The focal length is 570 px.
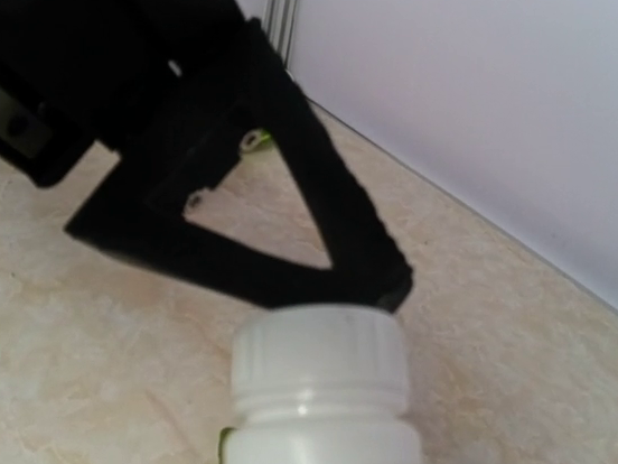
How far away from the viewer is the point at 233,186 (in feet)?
1.904

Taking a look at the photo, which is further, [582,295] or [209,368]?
[582,295]

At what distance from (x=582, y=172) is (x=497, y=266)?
133mm

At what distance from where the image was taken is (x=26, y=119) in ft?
0.394

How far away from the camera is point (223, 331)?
1.374 ft

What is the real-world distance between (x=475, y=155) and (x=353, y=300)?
581mm

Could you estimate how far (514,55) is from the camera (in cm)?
57.2

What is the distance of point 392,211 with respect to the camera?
0.595 meters

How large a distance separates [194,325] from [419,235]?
25.4 centimetres

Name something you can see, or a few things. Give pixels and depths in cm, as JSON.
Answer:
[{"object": "ribbed screw cap", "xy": [318, 352], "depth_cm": 8.2}]

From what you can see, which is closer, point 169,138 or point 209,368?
point 169,138

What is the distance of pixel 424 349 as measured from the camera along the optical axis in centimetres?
43.8

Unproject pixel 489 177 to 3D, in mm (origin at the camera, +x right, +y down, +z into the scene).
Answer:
(208, -63, 638)

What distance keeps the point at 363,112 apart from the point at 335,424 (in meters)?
0.721

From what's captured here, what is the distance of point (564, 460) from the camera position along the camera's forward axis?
1.206 ft

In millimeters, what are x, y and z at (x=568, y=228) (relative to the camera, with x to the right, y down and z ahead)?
(276, -4, 575)

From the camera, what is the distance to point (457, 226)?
1.940 feet

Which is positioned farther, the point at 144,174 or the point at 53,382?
the point at 53,382
